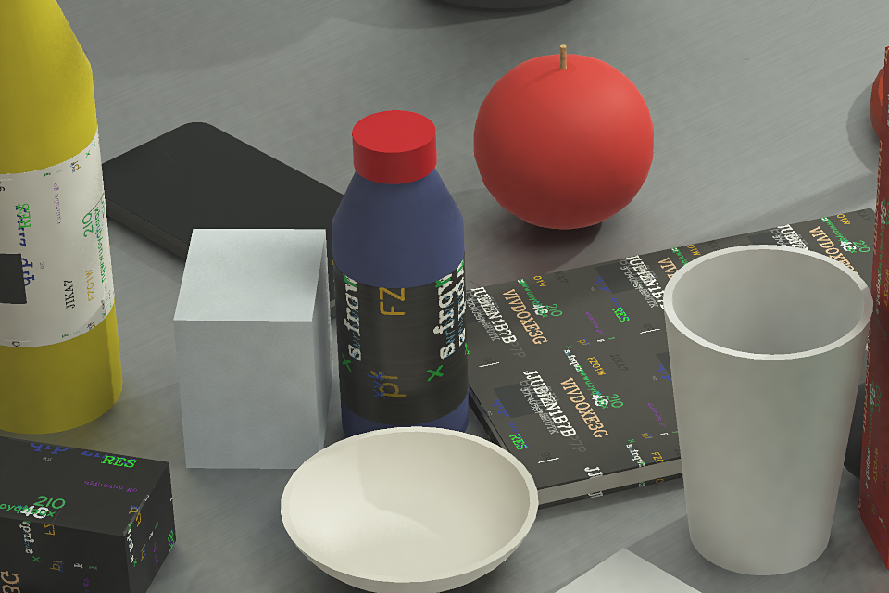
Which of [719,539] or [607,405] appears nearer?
[719,539]

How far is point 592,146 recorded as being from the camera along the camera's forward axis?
1.26 meters

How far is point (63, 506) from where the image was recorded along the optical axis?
42.98 inches

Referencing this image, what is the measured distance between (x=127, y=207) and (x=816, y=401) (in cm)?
36.7

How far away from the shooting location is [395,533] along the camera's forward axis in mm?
1127

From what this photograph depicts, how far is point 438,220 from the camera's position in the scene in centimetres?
112.8

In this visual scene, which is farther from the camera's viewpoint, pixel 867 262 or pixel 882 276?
pixel 867 262

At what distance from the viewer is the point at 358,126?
3.695 feet

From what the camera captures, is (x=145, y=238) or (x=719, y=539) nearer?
(x=719, y=539)

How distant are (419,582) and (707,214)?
0.968 feet

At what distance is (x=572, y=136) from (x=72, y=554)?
0.29 m

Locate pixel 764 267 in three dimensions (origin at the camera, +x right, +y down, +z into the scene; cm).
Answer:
(11.3, -1.0, 110.5)

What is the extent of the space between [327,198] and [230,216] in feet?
0.14

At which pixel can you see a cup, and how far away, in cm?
[763, 405], 105.8 cm

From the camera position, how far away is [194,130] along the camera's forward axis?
1364 millimetres

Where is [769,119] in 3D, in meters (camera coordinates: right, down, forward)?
(0.142, -0.077, 1.375)

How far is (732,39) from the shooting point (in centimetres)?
143.7

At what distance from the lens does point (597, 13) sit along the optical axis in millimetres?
1462

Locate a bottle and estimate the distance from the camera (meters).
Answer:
(399,283), 1.129 meters
